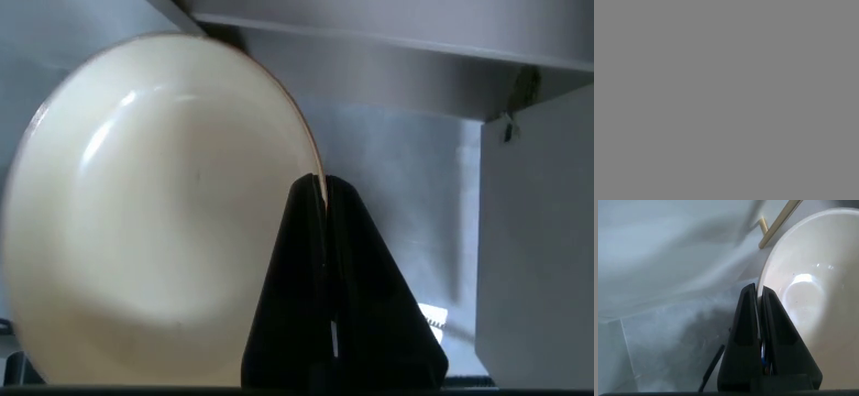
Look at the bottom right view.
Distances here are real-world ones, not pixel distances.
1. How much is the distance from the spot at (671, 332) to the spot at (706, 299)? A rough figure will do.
20 cm
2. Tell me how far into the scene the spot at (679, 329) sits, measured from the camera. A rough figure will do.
78 cm
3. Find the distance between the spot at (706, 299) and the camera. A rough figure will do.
81 cm
